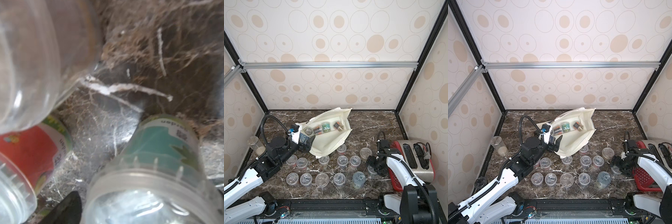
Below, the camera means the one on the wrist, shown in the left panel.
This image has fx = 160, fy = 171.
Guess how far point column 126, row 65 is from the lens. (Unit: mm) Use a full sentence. From where the picture was taken, point column 126, row 65 is about 109 millimetres away.
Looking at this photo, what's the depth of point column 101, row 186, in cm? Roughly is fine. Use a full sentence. Looking through the camera, point column 101, row 186 is about 7 centimetres away.
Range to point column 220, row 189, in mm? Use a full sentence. Seen from the camera, point column 220, row 189 lies at a depth of 119 millimetres.
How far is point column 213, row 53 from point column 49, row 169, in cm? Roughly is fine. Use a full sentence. The vector from point column 213, row 53 to point column 49, row 169 has a length of 14 centimetres.
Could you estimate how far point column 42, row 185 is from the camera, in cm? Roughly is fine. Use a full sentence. From where the picture was taken, point column 42, row 185 is about 13 centimetres away.
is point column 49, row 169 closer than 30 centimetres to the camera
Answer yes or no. Yes
